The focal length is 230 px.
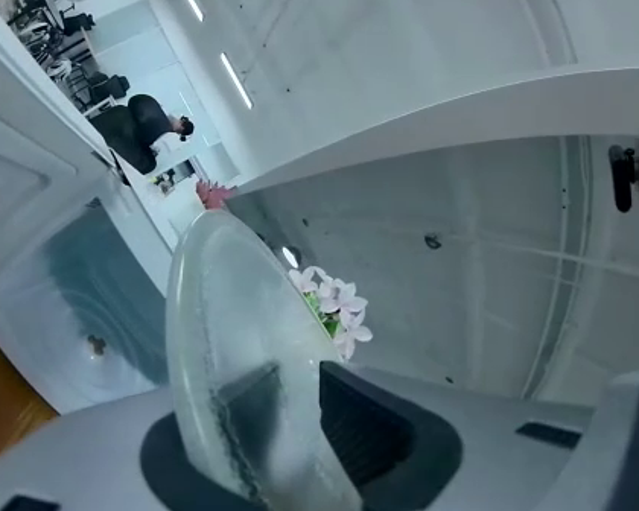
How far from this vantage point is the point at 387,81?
79.09 inches

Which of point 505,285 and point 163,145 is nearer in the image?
point 505,285

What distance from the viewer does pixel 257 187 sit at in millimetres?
3498

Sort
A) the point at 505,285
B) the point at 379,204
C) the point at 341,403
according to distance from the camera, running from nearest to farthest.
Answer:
the point at 341,403, the point at 505,285, the point at 379,204

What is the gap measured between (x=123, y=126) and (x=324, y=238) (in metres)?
3.380

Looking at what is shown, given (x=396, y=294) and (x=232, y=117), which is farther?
(x=232, y=117)

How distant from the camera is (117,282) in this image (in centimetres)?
32.0

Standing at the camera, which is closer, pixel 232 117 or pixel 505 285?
pixel 505 285

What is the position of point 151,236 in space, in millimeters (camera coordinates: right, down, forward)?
(-140, -16, 163)

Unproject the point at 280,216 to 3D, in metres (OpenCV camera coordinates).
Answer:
(-0.824, -0.834, 4.812)

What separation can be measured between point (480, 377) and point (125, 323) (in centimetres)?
406.2

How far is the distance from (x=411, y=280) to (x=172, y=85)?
5.313 metres

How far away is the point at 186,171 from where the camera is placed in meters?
3.901

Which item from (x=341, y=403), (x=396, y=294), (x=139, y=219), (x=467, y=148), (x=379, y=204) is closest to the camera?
(x=341, y=403)

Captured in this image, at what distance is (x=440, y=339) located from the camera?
3.150m

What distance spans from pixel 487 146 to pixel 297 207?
312.0 centimetres

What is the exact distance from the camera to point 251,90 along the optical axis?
351.5 centimetres

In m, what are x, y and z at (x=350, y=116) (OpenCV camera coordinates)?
(0.406, -1.685, 2.539)

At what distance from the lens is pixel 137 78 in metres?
2.739

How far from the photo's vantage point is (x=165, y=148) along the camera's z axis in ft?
11.216

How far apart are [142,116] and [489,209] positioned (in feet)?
8.350

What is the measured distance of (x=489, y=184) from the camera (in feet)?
5.396

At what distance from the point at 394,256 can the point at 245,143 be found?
359.8 centimetres
